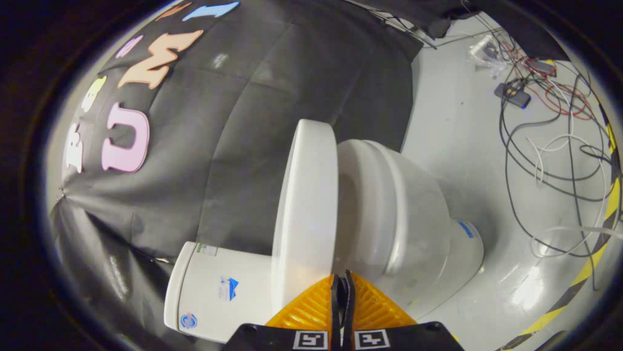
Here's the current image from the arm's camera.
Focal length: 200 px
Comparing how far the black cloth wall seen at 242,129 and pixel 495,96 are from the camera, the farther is the black cloth wall seen at 242,129.
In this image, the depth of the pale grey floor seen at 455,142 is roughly 17.4 in.
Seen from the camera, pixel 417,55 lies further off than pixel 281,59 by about 5.2 in.
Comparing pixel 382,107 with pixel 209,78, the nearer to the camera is pixel 209,78.
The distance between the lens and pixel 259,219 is 28.4 in.
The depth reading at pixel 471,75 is 15.4 in.
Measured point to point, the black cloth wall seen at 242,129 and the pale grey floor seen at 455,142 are 25.9 in apart.
